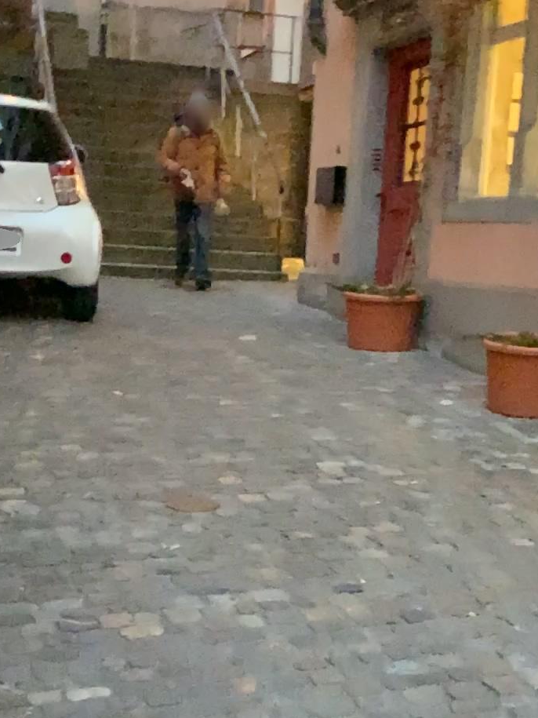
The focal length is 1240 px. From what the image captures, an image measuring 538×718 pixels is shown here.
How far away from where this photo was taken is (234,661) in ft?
10.1

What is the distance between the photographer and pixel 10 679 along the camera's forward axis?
2911 mm

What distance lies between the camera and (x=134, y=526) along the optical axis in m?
4.09

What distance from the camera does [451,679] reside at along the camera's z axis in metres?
3.00
